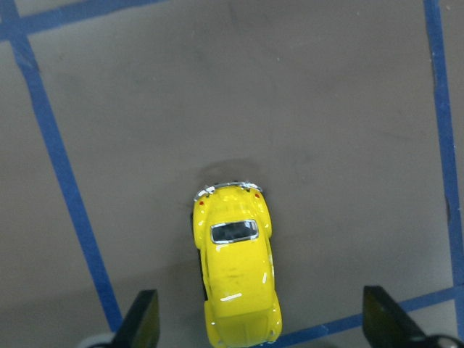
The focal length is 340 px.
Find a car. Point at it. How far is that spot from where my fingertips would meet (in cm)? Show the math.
Where the fingertips would meet: pixel (259, 297), depth ~ 16.0 cm
Car: pixel (230, 217), depth ~ 18.3 cm
Ahead = object depth - fingertip depth = 18.3 - 16.0 = 2.3 cm
Right of the fingertips ~ -1.4 cm
Down from the fingertips ~ -3.5 cm
Total distance = sqrt(ahead**2 + right**2 + down**2) = sqrt(2.3**2 + (-1.4)**2 + (-3.5)**2) = 4.4 cm
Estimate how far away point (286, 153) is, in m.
0.21
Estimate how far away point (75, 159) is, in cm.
19.9
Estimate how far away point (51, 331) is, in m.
0.22
